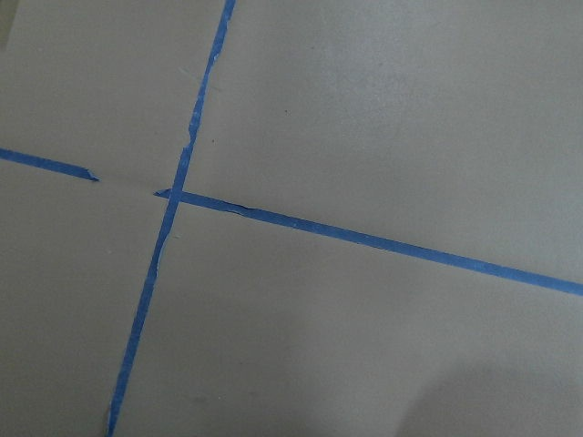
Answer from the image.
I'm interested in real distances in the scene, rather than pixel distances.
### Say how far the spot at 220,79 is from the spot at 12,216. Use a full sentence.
Measured point to point, the spot at 220,79 and the spot at 12,216 are 0.234 m apart.

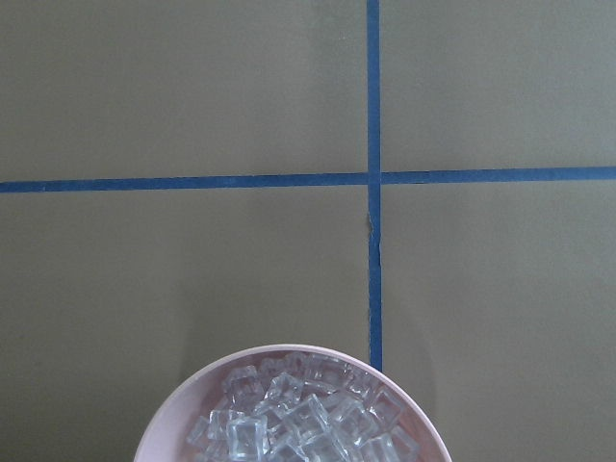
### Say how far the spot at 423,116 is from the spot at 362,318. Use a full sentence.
Measured point to point, the spot at 423,116 and the spot at 362,318 are 0.172 m apart.

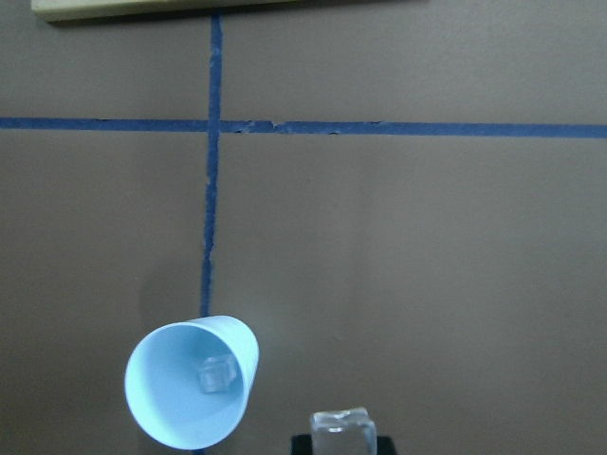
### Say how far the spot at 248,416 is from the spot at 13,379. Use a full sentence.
Measured point to point, the spot at 248,416 and the spot at 13,379 are 0.205 m apart.

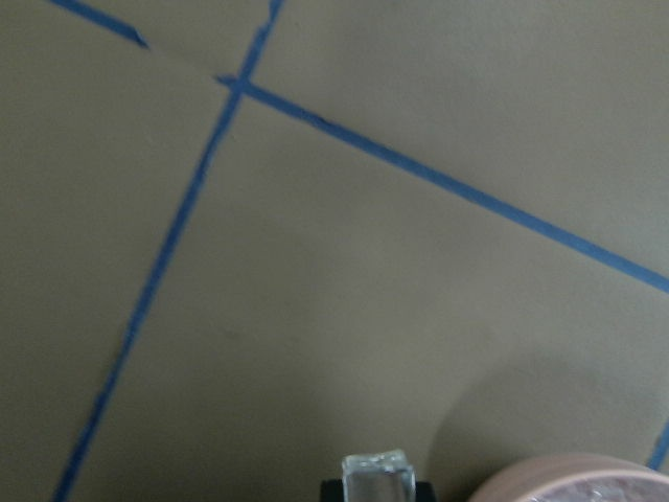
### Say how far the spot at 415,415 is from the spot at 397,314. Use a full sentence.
Measured point to point, the spot at 415,415 and the spot at 397,314 are 0.079 m apart.

